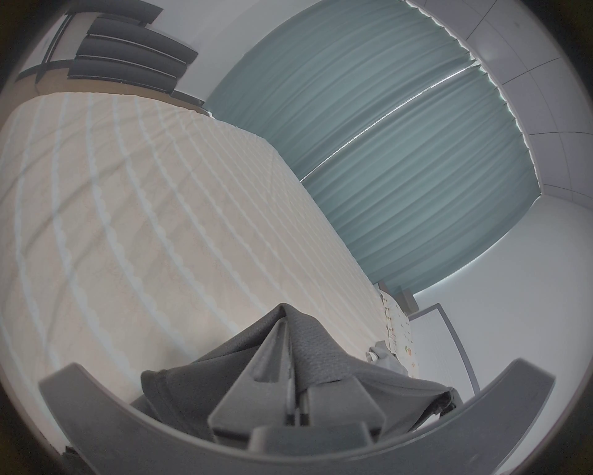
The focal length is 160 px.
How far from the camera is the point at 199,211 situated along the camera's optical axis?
30.5 centimetres

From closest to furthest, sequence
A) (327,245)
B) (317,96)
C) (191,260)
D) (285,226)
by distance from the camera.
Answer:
(191,260)
(285,226)
(327,245)
(317,96)

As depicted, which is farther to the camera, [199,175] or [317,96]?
[317,96]

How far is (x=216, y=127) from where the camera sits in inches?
22.66

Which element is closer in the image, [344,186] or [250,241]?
[250,241]

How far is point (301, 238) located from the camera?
2.087 ft

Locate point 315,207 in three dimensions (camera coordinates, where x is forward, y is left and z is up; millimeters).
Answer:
(1112, -136, 215)

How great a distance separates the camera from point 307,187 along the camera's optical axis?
1523 mm

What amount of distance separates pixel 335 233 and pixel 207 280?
3.363 ft

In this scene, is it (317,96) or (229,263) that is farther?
(317,96)

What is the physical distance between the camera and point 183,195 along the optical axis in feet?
0.951

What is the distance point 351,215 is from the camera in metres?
1.472

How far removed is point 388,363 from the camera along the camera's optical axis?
44.0 centimetres

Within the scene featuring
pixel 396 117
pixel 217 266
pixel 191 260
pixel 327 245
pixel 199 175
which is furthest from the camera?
pixel 396 117

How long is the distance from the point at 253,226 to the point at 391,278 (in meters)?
1.666

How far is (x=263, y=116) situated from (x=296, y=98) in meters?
0.384

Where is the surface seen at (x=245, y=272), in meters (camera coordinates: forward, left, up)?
(0.325, 0.106, -0.073)

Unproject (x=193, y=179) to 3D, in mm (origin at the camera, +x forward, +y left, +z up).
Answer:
(335, 247, 140)

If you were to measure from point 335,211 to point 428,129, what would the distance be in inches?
46.79

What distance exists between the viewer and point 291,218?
2.160 ft

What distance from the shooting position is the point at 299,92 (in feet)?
4.011

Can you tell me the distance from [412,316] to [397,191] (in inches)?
46.76

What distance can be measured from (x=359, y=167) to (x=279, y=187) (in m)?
0.931
